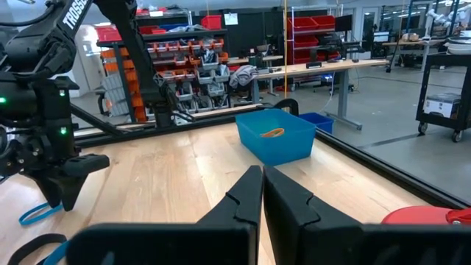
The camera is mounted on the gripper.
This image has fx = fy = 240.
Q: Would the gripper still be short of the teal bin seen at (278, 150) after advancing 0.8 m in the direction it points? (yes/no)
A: No
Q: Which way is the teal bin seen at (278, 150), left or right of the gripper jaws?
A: Right
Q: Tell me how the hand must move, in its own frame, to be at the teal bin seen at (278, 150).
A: 0.072 m right, 0.143 m down, 0.339 m forward
